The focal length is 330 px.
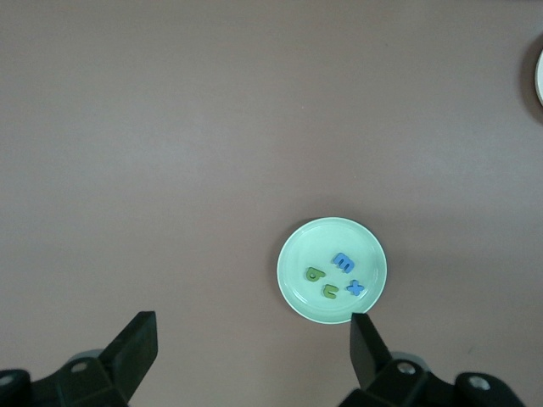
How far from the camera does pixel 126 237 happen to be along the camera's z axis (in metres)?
0.624

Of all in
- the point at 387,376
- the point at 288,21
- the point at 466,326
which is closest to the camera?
the point at 387,376

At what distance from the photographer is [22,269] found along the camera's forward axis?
63.0 cm

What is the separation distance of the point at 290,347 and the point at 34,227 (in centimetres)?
54.4

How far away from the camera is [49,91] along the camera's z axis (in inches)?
23.67

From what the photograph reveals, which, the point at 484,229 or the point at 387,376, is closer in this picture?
the point at 387,376

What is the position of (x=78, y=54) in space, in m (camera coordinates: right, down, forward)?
(-0.358, -0.279, 0.595)

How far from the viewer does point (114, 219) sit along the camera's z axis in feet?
2.038

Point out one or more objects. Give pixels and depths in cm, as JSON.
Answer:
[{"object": "green plate", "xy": [305, 251], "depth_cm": 61.9}]

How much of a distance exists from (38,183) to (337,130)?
0.570m

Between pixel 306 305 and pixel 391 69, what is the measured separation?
0.465m

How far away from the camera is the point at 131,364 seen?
0.124m

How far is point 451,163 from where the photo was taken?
60.9 cm

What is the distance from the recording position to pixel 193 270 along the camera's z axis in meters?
0.629

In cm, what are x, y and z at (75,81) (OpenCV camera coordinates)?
(-36.6, -23.1, 60.0)

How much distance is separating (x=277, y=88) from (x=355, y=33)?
172 millimetres

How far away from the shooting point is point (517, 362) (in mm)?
639
